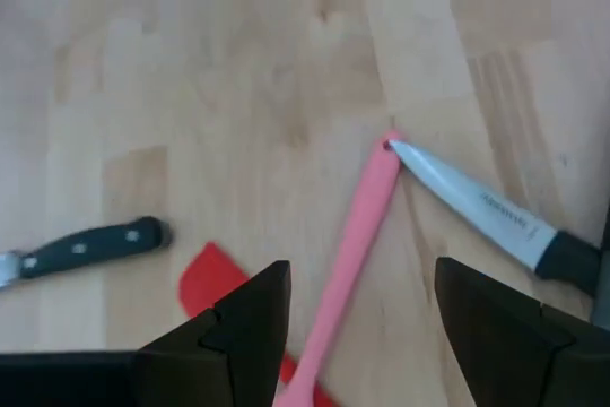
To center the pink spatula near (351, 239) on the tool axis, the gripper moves 0.2 cm to the right and 2.2 cm down.
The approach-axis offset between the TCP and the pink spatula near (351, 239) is 7.0 cm.
